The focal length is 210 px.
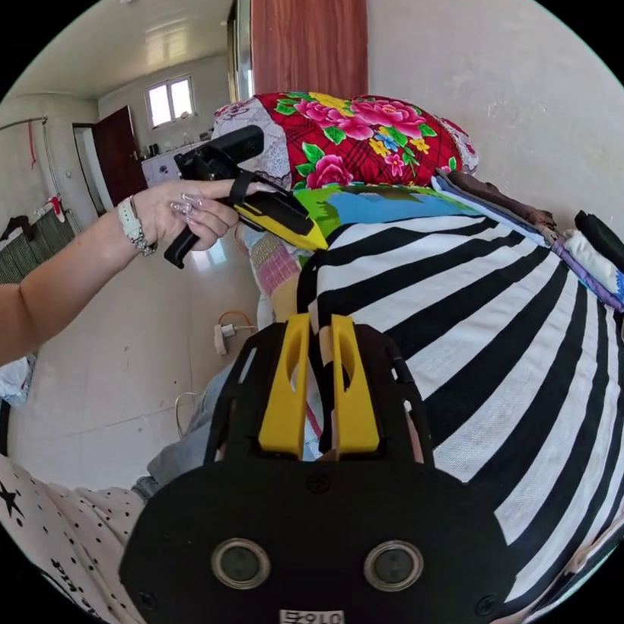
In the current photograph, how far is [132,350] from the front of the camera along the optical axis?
3.696 feet

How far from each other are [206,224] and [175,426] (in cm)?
104.2

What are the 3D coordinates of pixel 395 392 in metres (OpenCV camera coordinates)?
(0.031, 0.029, 0.072)

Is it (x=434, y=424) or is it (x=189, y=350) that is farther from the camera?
(x=189, y=350)

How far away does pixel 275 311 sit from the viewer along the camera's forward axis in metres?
0.37

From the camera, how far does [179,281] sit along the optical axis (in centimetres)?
164.7

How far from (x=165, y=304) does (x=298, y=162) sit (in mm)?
1481

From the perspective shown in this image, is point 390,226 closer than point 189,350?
Yes

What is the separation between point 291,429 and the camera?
0.06 m

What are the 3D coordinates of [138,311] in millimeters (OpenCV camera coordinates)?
(-1394, -16, 1396)

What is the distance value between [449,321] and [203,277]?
72.74 inches

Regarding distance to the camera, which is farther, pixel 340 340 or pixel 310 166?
pixel 310 166

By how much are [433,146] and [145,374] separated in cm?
186.7

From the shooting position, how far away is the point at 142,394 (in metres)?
0.92

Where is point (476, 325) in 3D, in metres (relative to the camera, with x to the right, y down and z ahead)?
(0.202, 0.015, 0.216)

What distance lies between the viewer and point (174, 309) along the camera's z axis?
4.627 feet

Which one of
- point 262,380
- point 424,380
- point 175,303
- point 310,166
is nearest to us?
point 262,380

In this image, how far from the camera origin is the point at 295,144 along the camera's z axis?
50.5 centimetres

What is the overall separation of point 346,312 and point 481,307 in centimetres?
19.3

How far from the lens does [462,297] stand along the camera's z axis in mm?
251

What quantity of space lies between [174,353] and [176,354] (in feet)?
0.07

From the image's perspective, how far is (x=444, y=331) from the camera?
8.40 inches

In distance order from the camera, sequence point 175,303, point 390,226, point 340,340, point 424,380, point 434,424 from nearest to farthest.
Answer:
point 340,340, point 434,424, point 424,380, point 390,226, point 175,303
